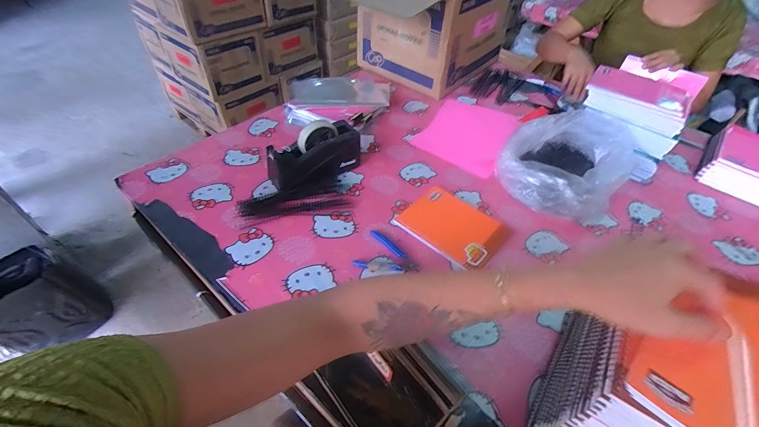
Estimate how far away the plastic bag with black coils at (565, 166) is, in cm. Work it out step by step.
Edges: (495, 163), (635, 163)
True size ~ 31.7 cm
Size in pixels = 635 - 495 = 140 px
Focal length ~ 350 px
Depth = focal length * true size / size in pixels = 350 * 31.7 / 140 = 79.2 cm
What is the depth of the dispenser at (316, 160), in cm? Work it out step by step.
Edges: (267, 171), (360, 141)
True size ~ 21.1 cm
Size in pixels = sqrt((360 - 267)**2 + (171 - 141)**2) = 98 px
Depth = focal length * true size / size in pixels = 350 * 21.1 / 98 = 75.4 cm
